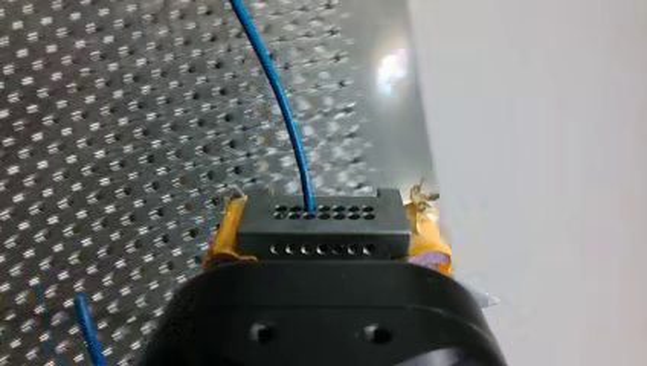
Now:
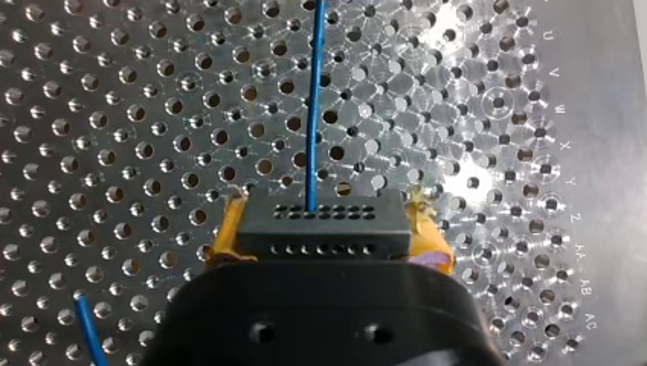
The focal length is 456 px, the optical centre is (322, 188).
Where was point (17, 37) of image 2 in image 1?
out of view
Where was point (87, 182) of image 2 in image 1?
[17, 198]
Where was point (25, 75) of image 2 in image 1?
out of view
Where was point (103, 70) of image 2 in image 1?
[31, 116]
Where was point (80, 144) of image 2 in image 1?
[12, 170]
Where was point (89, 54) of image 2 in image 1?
[21, 104]
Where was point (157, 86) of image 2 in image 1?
[72, 127]
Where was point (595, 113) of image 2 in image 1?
[392, 146]
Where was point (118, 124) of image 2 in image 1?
[41, 155]
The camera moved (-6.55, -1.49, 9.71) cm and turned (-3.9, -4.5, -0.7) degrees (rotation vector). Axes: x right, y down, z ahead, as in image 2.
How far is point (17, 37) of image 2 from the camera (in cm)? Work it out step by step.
Match in image 1: out of view, so can't triangulate
Depth by eye ≈ 23.8 cm
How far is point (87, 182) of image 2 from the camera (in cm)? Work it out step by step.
Match in image 1: (17, 198)
Lens distortion: small
Without the rotation = (17, 198) rotated by (3.9, 4.5, 0.7) degrees = (66, 164)
Shift in x = 66 - 87 = -21 px
Pixels from centre = 66 - 322 = -256 px
Depth = (focal length · move right - pixels from centre · move ahead) / shift = (456 · (-6.55) - (-256) · 9.71) / (-21) = (-2986.8 - (-2485.76)) / (-21) = -501.04 / (-21) = 23.9 cm
